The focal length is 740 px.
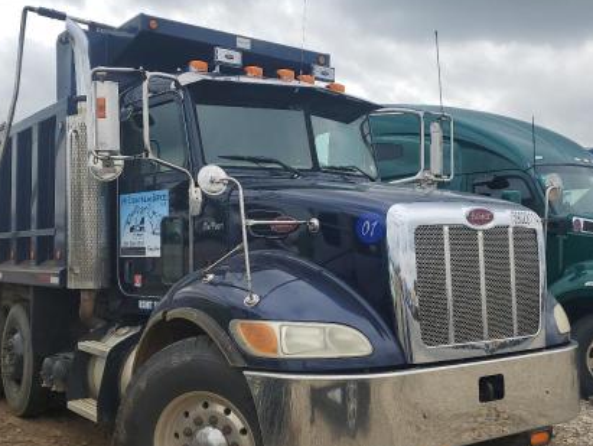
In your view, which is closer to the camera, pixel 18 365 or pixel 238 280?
pixel 238 280

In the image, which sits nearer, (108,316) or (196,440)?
(196,440)

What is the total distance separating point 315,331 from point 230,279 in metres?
0.60

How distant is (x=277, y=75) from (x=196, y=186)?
1.13 m

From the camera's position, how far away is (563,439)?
573 centimetres

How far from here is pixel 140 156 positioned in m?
4.43

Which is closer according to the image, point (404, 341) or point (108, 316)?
point (404, 341)

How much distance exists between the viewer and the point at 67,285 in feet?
17.7

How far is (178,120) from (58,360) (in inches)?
87.1

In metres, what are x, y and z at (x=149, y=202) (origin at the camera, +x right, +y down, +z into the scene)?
(-1.01, -0.14, 5.02)

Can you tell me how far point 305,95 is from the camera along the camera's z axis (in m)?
5.05

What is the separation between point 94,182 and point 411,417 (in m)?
3.12

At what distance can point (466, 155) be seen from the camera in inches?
336

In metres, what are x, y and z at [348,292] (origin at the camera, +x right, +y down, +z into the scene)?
(0.25, 0.34, 3.57)

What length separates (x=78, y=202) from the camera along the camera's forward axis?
5.37m

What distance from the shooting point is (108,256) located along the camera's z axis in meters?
5.39

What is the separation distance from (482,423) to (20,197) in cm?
467

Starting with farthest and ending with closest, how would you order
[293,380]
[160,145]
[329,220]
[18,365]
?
[18,365] → [160,145] → [329,220] → [293,380]

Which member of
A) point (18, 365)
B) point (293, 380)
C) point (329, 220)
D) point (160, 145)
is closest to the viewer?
point (293, 380)

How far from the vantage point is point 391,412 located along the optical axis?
3.20 metres

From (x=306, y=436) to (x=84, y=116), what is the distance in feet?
10.6

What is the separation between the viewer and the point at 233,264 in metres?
3.86

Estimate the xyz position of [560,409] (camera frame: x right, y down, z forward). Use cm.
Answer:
(138, 98, 390)
